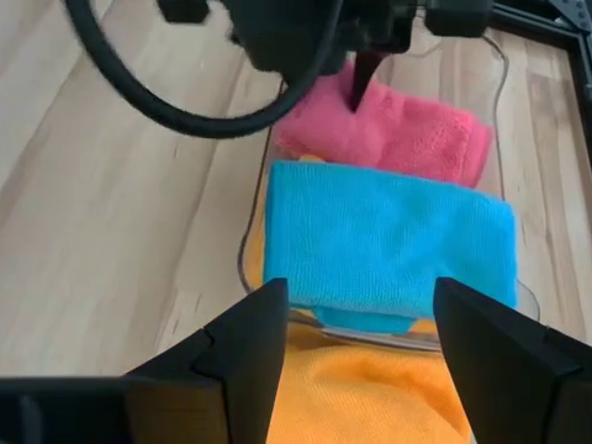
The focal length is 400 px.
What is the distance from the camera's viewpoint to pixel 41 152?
0.334 metres

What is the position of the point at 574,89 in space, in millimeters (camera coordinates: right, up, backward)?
(348, 166, -472)

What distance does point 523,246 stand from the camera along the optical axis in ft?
1.182

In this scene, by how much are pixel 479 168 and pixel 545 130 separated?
159mm

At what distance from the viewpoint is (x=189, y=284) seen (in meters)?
0.305

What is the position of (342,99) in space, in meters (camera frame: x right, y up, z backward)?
(0.038, 0.100, -0.327)

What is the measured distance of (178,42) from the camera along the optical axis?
0.405m

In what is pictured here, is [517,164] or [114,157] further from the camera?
[517,164]

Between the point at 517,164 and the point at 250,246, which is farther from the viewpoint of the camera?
the point at 517,164

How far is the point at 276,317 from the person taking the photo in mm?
89

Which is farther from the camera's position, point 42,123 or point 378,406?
point 42,123

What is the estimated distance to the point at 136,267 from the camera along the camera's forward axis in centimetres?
30.5

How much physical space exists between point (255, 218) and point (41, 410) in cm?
29.8

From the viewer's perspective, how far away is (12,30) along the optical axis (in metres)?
0.381

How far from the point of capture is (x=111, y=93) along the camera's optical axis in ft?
1.206

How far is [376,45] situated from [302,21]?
2.87 inches

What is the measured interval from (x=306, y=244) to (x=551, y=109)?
1.318 feet

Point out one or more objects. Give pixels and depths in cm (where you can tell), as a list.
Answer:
- folded pink towel [397, 123]: 33.3 cm
- clear bin [496, 77]
